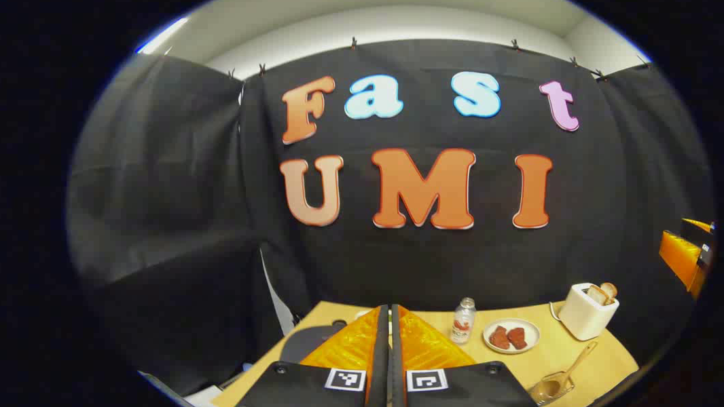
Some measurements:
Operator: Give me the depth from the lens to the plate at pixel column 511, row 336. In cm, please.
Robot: 44.7 cm
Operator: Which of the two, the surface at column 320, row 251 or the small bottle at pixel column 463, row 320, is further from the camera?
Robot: the surface at column 320, row 251
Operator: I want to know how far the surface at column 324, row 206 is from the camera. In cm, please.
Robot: 84.6 cm
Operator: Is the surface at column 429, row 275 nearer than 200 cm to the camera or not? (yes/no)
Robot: yes
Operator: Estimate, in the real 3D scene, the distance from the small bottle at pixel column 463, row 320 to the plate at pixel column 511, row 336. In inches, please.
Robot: 8.9 in
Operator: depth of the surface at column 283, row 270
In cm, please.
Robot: 105.5 cm
